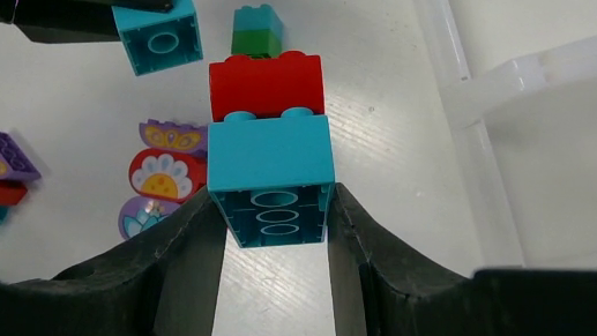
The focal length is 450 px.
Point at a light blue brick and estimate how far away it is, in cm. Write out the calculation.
Location: (162, 40)
Edges: (124, 42), (196, 18)
Size in the image = sqrt((196 - 124)^2 + (42 - 18)^2) = 76 px
Real size: about 3.2 cm
Depth = focal length * real size / size in the image = 450 * 3.2 / 76 = 18.9 cm
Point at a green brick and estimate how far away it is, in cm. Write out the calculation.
Location: (252, 43)
Edges: (232, 43), (281, 43)
Size in the image = 281 - 232 = 49 px
Real size: about 4.0 cm
Depth = focal length * real size / size in the image = 450 * 4.0 / 49 = 36.7 cm
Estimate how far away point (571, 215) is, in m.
0.301
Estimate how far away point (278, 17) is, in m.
0.377
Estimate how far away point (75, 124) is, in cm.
42.4
